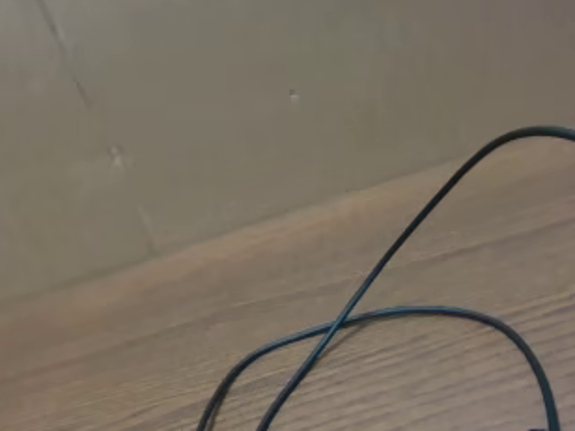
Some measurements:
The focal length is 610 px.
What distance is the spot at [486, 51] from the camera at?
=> roughly 0.593 meters
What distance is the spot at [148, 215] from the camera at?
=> roughly 0.643 meters
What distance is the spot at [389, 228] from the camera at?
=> roughly 0.545 meters
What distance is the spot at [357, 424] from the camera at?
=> roughly 0.350 meters
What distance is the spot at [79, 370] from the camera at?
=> roughly 0.497 meters
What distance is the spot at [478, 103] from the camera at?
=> roughly 0.611 meters
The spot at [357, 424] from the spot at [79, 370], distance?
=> roughly 0.262 meters
